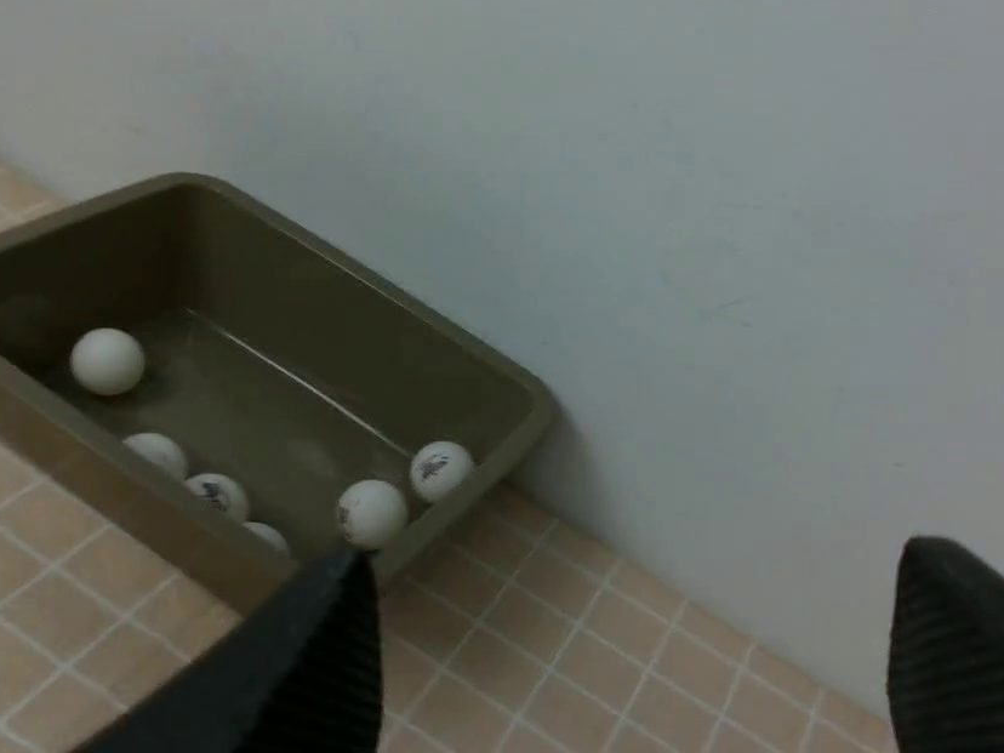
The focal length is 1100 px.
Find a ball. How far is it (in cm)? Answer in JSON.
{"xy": [107, 351], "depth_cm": 65.1}
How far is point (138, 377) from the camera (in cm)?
67.0
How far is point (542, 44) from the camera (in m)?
0.584
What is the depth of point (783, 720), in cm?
64.6
